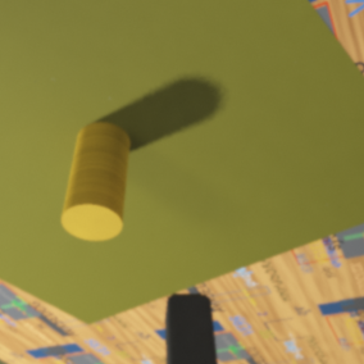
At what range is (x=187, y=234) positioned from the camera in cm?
37.5

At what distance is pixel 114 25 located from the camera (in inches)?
9.51

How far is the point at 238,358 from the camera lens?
0.543 metres

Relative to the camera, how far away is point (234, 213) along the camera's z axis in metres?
0.356

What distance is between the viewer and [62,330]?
1.650 ft

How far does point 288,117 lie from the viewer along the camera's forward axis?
28.9cm

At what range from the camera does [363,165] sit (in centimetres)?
32.0

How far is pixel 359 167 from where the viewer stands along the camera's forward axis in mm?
321
